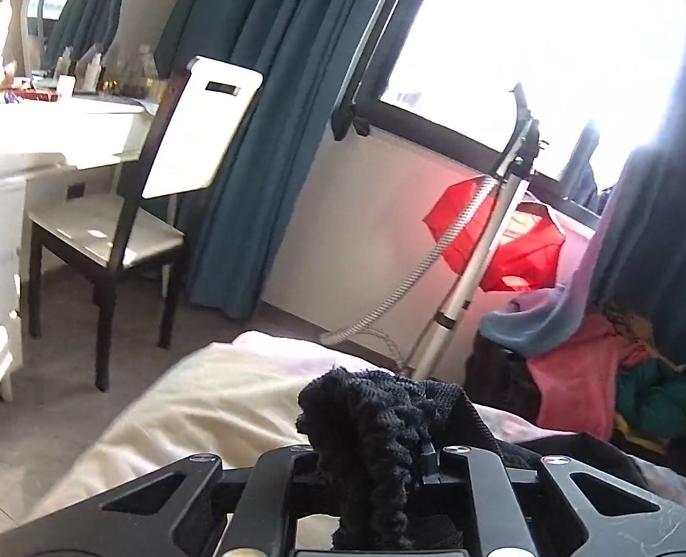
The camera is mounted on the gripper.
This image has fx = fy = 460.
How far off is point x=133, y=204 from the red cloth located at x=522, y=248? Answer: Approx. 39.3 inches
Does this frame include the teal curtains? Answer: Yes
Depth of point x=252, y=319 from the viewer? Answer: Approx. 68.5 inches
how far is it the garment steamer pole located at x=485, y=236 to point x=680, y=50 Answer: Approx. 41.0 inches
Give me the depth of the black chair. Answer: Approx. 38.6 inches
